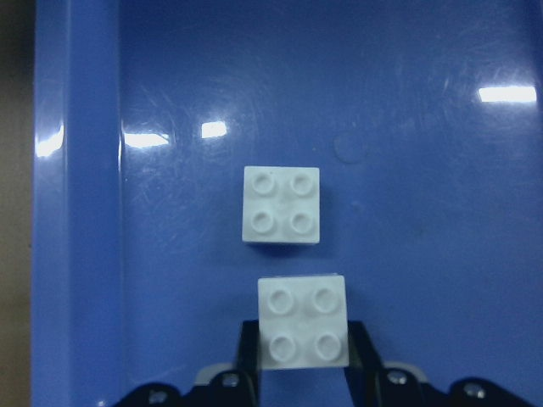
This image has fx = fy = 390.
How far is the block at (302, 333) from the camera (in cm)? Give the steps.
Physical span ≈ 3.1 cm
Edge pixels: (301, 277), (304, 367)
Span in the image = √((304 − 301)² + (367 − 277)²) = 90 px
Depth = focal length × physical span / span in the image = 390 × 3.1 / 90 = 13.4 cm
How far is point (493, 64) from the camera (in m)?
0.194
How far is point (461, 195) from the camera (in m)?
0.183
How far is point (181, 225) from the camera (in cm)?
17.9
